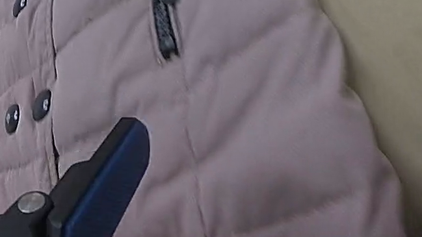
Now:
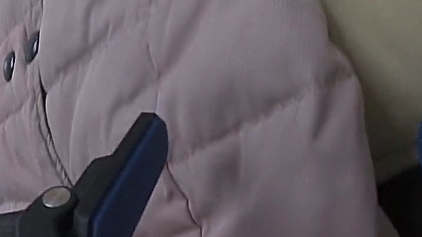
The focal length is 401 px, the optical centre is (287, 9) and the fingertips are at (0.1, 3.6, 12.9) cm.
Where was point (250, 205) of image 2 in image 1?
out of view
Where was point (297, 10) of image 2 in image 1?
[349, 120]
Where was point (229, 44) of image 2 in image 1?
[283, 145]
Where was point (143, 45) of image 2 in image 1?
[182, 130]
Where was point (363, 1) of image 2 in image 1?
[405, 112]
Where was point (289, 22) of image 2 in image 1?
[343, 131]
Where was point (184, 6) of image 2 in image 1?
[230, 100]
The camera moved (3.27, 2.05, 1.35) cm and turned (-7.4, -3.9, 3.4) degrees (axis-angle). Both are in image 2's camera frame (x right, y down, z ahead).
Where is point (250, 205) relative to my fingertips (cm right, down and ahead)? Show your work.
In image 1: out of view, so can't triangulate
Estimated depth ≈ 12.8 cm
Right of the camera ≈ -1.3 cm
Down from the camera ≈ 6.9 cm
From the fingertips = (right, down, depth) − fingertips = (-1.3, 6.9, 12.8) − (0.1, 3.6, 12.9) = (-1.4, 3.3, -0.1) cm
If I closed now, would that point be between the fingertips? no
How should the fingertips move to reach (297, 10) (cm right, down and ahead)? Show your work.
In image 1: (349, 120)
Lens distortion: small
With the camera's turn undone = (349, 120) rotated by (7.4, 3.9, -3.4) degrees = (380, 62)
Parallax in x = 380 − 297 = 83 px
Pixels from centre = 380 − 287 = 93 px
Depth = (focal length × move right − pixels from centre × move ahead) / parallax = (401 × 3.27 − 93 × 1.35) / 83 = (1311.27 − 125.55) / 83 = 1185.72 / 83 = 14.3 cm
Right of the camera = (x − centre x) × depth / focal length = (297 − 287) × 14.3 / 401 = 0.4 cm
Down from the camera = (y − centre y) × depth / focal length = (10 − 9) × 14.3 / 401 = 0.0 cm
From the fingertips = (right, down, depth) − fingertips = (0.4, 0.0, 14.3) − (0.1, 3.6, 12.9) = (0.3, -3.6, 1.4) cm
If I closed now, would that point be between the fingertips? no
